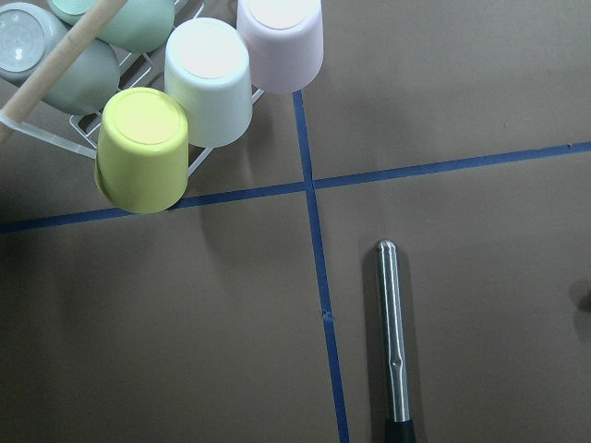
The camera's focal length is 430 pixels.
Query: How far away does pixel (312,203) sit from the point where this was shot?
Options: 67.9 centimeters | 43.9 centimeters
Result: 43.9 centimeters
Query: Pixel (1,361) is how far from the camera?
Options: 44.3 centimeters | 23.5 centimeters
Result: 44.3 centimeters
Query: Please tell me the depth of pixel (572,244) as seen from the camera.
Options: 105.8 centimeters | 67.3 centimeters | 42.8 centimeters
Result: 42.8 centimeters
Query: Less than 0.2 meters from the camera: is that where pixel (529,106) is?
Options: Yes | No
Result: No
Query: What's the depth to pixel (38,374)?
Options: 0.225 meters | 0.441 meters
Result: 0.441 meters
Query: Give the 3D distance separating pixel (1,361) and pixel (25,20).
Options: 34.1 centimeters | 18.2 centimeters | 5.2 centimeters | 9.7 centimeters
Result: 34.1 centimeters
